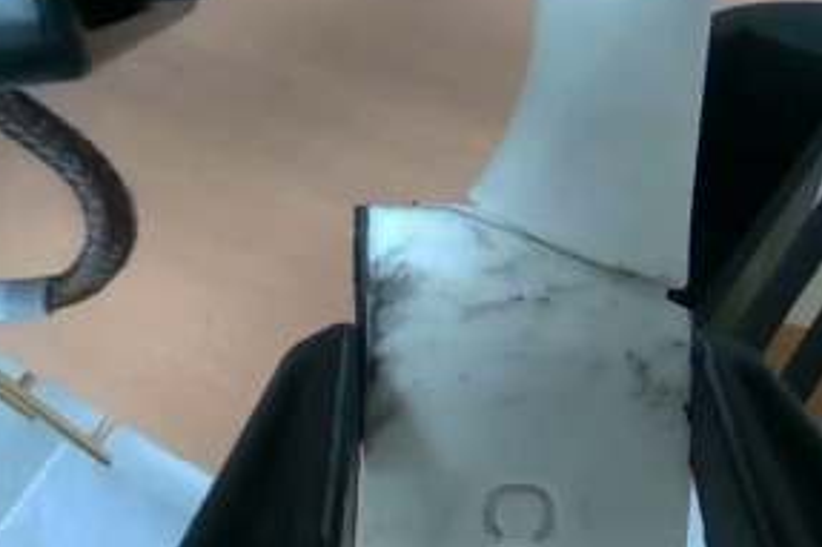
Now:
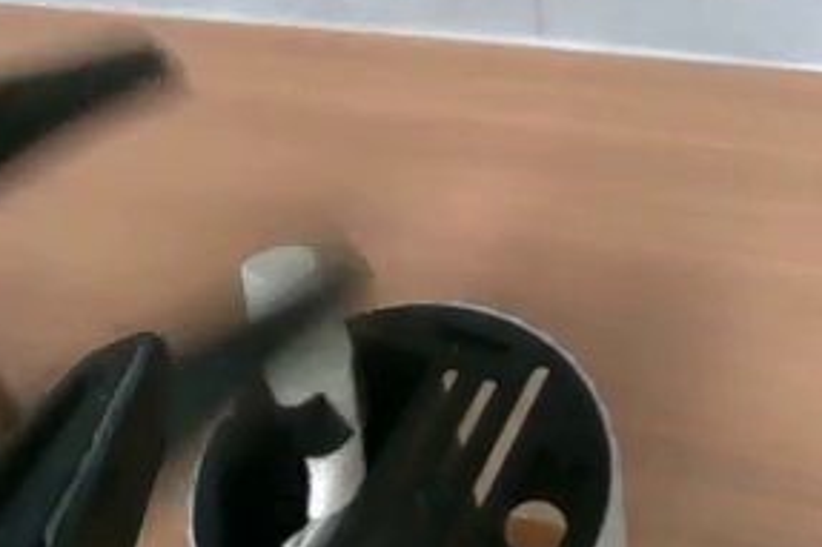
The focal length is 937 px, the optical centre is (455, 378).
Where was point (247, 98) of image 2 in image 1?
out of view
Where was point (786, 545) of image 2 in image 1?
out of view
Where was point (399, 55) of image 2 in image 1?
out of view
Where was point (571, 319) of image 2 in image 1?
out of view
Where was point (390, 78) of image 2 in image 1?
out of view
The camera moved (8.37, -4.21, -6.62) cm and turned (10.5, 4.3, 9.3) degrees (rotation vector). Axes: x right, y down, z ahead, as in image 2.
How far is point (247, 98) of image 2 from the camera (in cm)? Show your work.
Match in image 1: out of view, so can't triangulate
Depth by eye ≈ 80.8 cm
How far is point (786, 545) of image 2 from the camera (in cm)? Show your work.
Match in image 1: out of view, so can't triangulate
Depth by eye ≈ 49.1 cm
